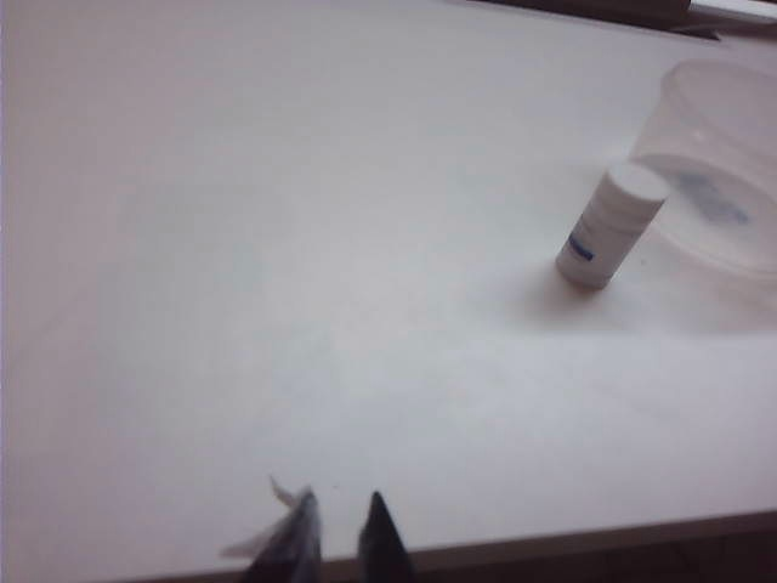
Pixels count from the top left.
Along the line the hand is pointing, how far ahead of the fingertips does the bottle lie?
=> 19.3 cm
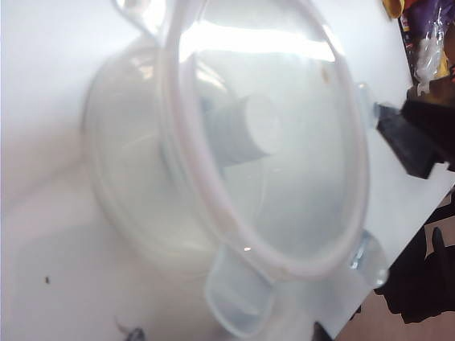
Along the line the hand is pointing, how far ahead of the fingertips does the lid lie?
=> 10.8 cm
